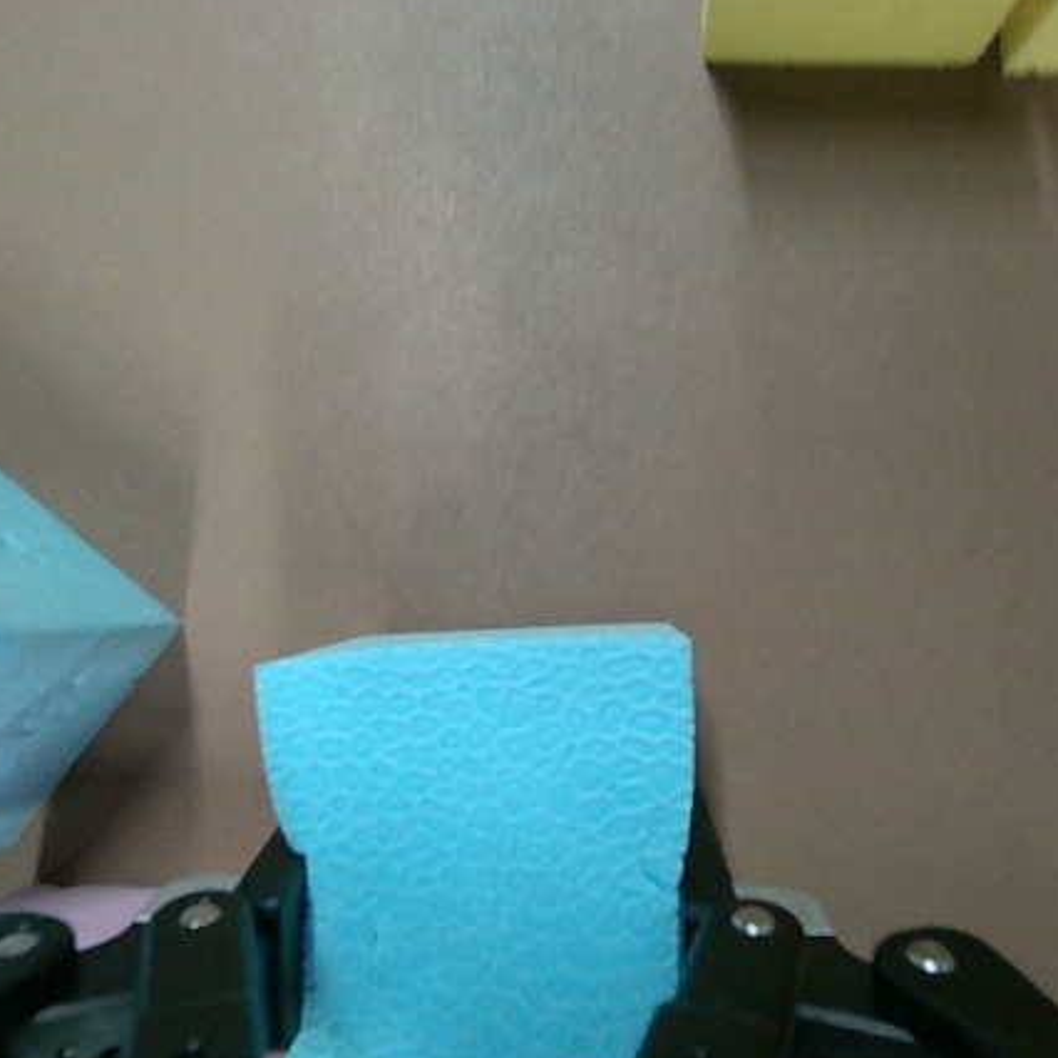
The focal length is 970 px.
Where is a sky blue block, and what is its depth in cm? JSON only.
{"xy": [483, 793], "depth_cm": 12.7}
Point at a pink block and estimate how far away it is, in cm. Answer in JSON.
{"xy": [100, 912], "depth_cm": 19.1}
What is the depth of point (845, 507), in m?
0.198
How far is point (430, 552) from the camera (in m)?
0.203
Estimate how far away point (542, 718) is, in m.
0.128
